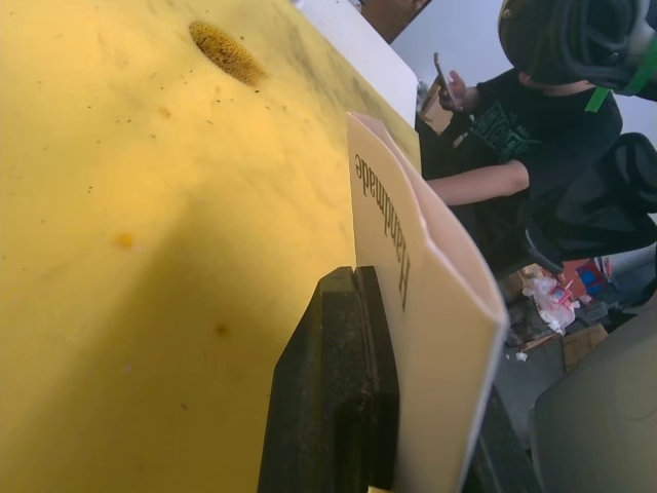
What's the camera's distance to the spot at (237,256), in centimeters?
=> 13.9 cm.
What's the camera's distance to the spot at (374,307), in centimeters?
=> 7.0 cm.
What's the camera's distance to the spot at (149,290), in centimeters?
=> 11.0 cm.
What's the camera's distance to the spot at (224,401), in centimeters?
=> 10.8 cm.
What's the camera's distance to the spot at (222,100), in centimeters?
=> 18.0 cm.
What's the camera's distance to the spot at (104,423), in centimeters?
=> 8.7 cm.
